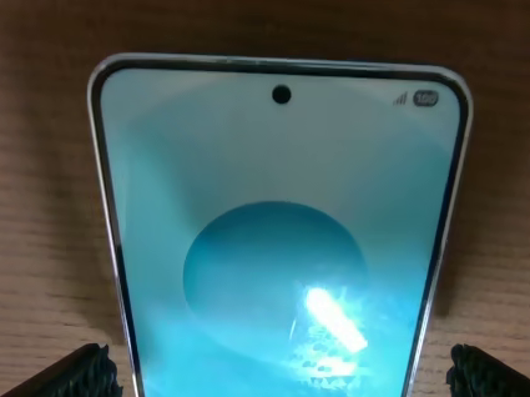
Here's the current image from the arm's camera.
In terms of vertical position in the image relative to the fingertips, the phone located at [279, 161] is further up.
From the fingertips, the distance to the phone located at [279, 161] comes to 4.9 cm.
